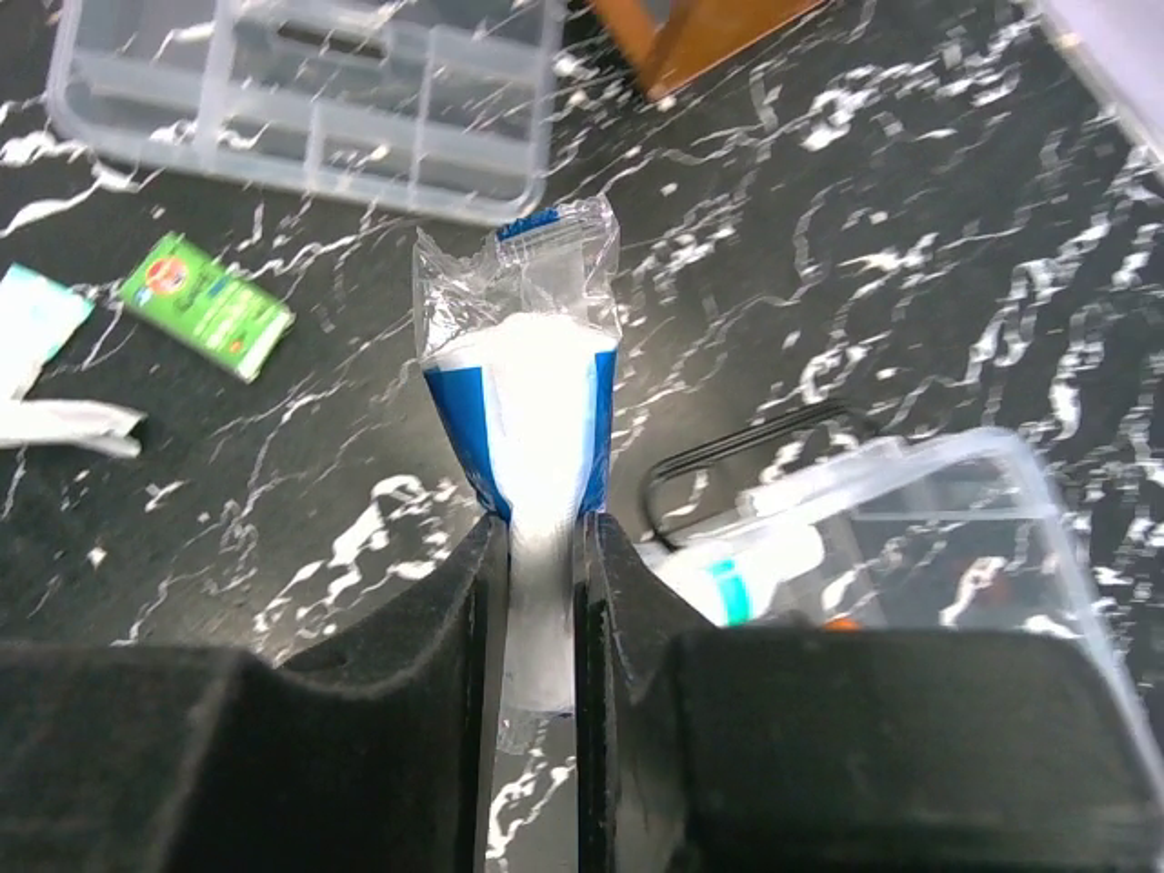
- Determine the length of the small green carton at pixel (211,310).
- Best guess, 2.4 inches.
- gripper aperture needed for the small green carton at pixel (211,310)?
- 1.3 inches, roughly.
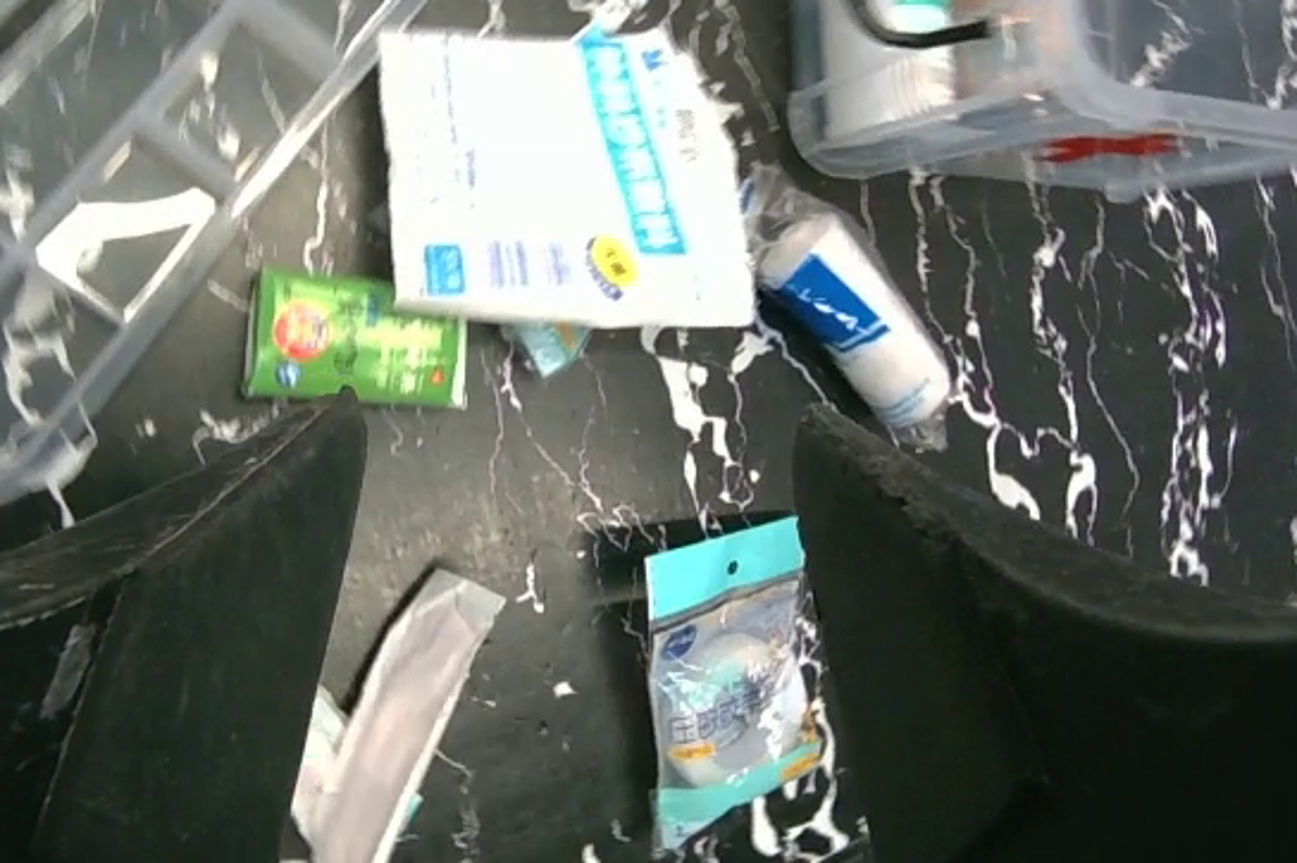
- Determine the length of the packet at pixel (735,730).
- Best guess, 3.4 inches.
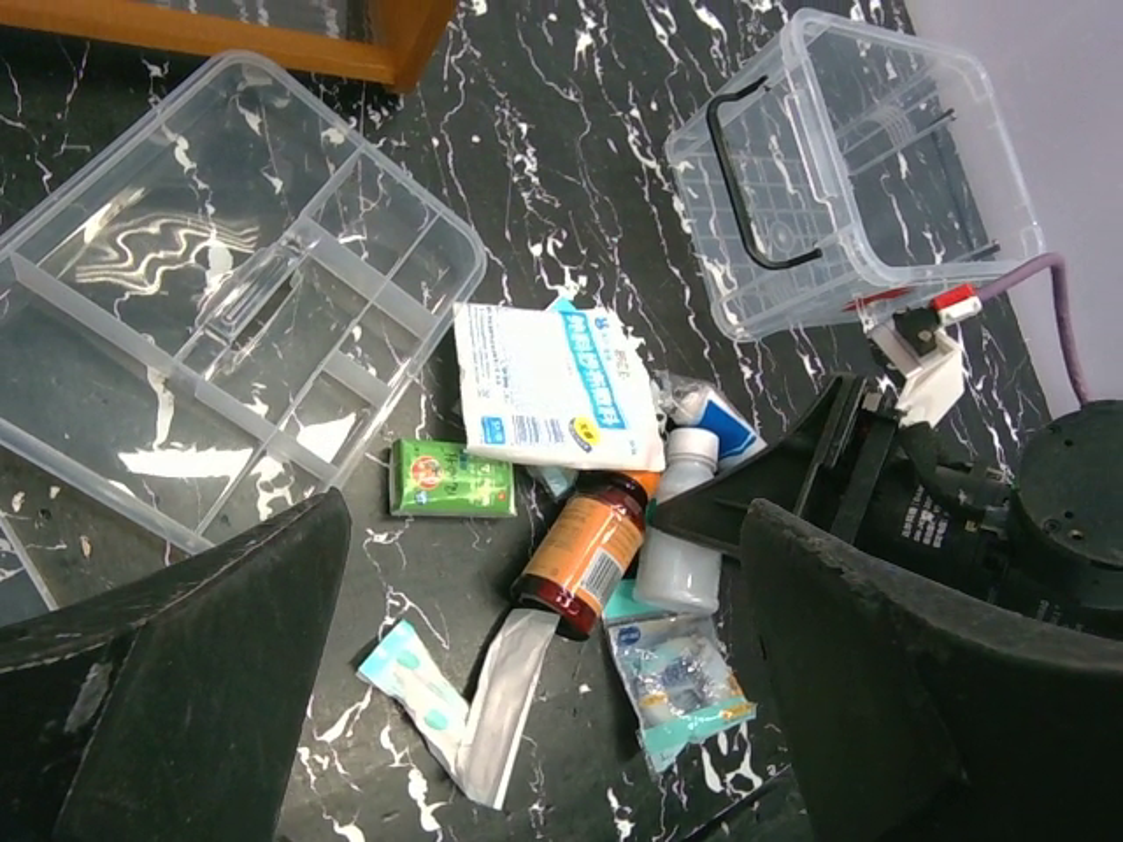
- Determine the length of the green box at pixel (439,481).
- Best guess, 2.3 inches.
